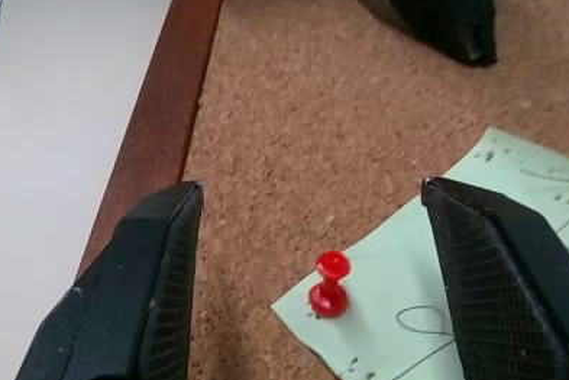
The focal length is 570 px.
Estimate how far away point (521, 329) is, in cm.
6.9
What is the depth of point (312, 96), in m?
0.172
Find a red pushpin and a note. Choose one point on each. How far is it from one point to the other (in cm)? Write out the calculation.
Red pushpin: at (327, 295), depth ≈ 11.9 cm
Note: at (391, 353), depth ≈ 11.4 cm
Difference across the image ≈ 1.6 cm
Depth difference = 11.9 - 11.4 = 0.5 cm
Total distance = √(difference across the image² + depth difference²) = √(1.6² + 0.5²) = 1.7 cm
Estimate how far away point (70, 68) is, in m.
0.187
